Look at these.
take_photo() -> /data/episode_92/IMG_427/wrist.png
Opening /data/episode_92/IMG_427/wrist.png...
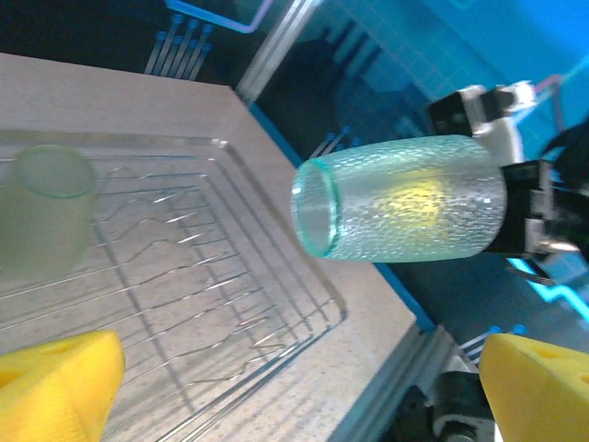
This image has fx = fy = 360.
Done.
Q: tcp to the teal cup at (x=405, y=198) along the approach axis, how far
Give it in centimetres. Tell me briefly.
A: 9.3 cm.
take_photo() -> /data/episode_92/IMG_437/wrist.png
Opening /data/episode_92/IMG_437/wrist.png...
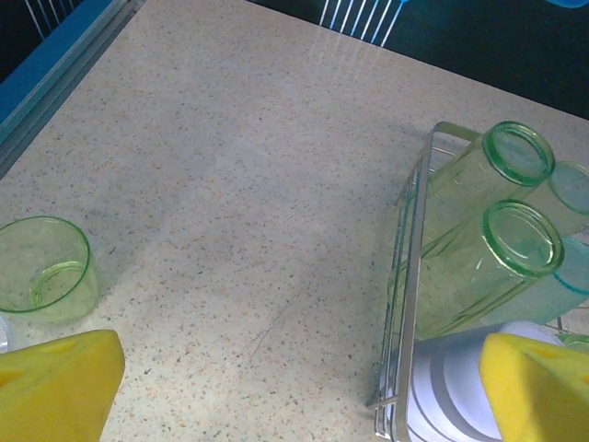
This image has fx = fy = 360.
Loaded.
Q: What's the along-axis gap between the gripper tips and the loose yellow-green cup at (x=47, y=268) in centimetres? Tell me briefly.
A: Looks like 19.5 cm.
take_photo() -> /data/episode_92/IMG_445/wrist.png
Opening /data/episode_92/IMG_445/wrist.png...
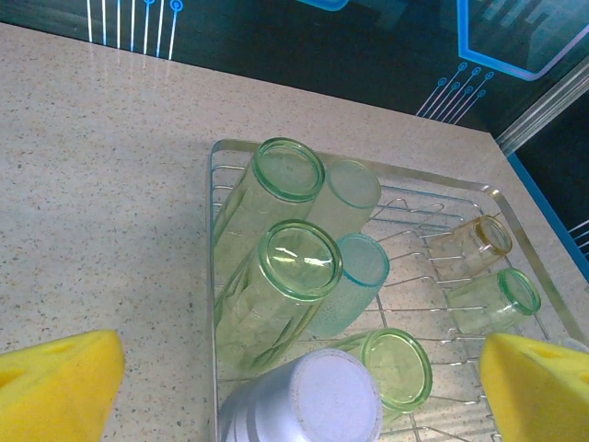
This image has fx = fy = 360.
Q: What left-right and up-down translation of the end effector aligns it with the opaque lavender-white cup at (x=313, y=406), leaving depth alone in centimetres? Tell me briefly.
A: 0.8 cm to the right and 10.5 cm down, roughly.
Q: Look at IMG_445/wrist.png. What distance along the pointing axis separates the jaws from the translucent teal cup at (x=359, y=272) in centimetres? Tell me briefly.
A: Close to 18.5 cm.
